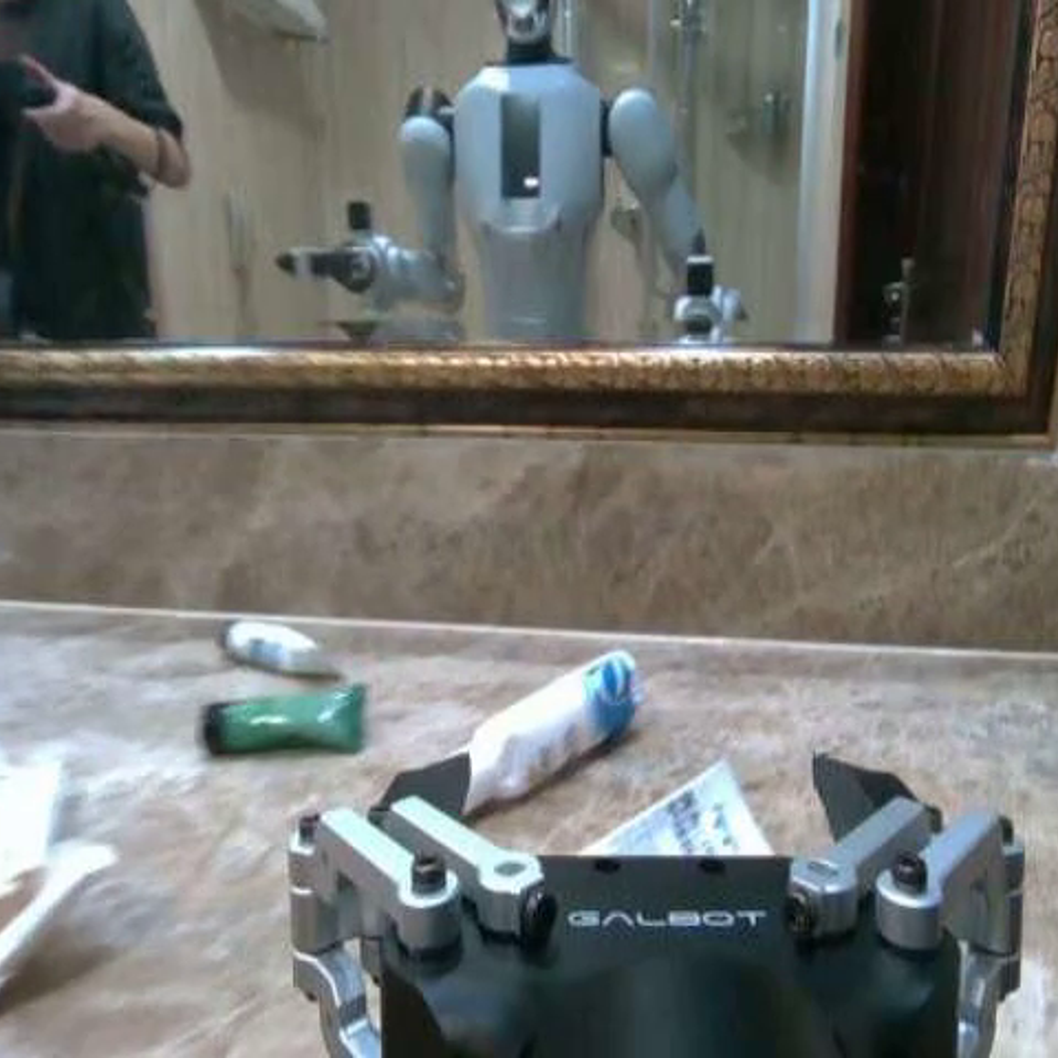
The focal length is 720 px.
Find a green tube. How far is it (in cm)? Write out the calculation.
Location: (303, 721)
Edge pixels: (201, 721), (362, 718)
Span in pixels = √((362 − 201)² + (721 − 718)²) = 161 px
True span ≈ 9.8 cm
Distance = focal length × true span ÷ span in pixels = 720 × 9.8 ÷ 161 = 43.8 cm
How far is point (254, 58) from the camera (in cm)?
260.2
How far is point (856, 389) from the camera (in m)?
0.533
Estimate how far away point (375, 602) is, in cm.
62.0
